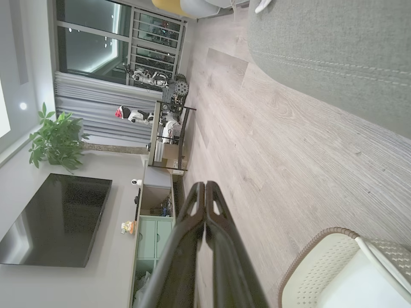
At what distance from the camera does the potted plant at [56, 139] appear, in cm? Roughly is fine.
317

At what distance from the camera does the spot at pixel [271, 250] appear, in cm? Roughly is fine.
82

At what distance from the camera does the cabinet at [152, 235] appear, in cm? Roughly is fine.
184

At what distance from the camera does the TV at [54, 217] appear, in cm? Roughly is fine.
226

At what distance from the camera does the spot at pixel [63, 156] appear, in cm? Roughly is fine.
320

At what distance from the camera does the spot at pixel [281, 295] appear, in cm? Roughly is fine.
51

